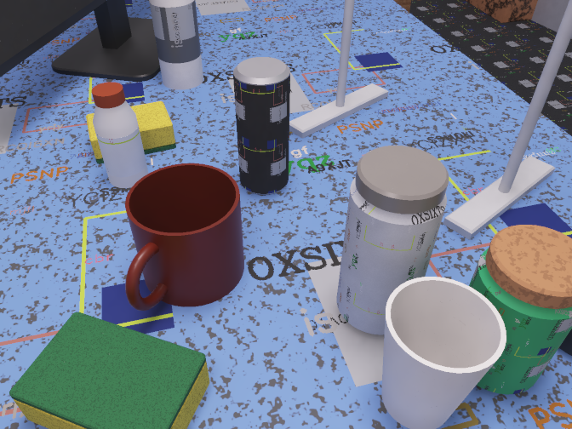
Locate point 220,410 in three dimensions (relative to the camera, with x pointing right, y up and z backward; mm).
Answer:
(-46, -138, -347)

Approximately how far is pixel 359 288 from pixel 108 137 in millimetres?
295

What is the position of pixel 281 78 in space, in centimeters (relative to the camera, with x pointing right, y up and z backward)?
(-0.4, 12.2, -44.3)

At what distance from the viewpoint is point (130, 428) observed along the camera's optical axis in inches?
11.79

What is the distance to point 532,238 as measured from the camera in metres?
0.319

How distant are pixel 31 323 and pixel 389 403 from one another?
0.289m

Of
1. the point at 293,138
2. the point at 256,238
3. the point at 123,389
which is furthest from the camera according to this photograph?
the point at 293,138

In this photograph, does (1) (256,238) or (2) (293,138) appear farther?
(2) (293,138)

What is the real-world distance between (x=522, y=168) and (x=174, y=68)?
1.504 ft

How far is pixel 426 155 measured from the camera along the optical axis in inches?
13.14

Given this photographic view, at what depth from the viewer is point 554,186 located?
54.2cm

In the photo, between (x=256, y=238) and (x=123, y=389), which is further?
(x=256, y=238)

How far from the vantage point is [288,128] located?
1.603ft

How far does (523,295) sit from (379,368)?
12.5 centimetres

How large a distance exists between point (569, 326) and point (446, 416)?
9.5 centimetres

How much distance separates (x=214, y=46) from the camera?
2.676 ft

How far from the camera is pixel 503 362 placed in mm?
332

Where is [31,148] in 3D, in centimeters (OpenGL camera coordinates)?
(-30.8, 8.0, -58.8)

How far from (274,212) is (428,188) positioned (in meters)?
0.223

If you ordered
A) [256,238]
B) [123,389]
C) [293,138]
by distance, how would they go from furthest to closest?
[293,138] > [256,238] > [123,389]

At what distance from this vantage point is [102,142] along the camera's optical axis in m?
0.497

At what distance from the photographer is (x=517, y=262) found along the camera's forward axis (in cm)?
30.3
